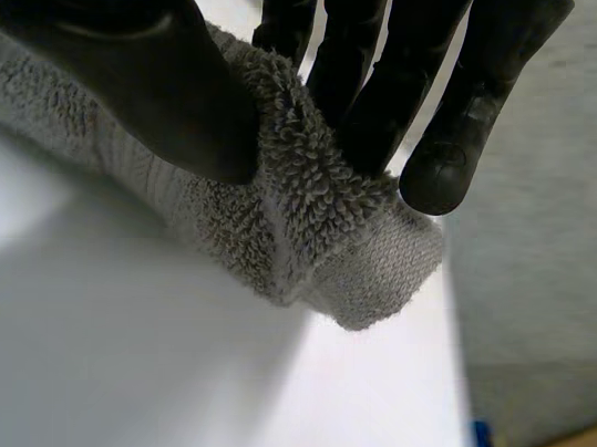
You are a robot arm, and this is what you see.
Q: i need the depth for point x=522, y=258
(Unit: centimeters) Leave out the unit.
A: 66.6
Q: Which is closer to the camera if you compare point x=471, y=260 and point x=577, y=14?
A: point x=577, y=14
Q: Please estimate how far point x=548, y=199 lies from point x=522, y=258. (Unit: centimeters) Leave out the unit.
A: 10.2
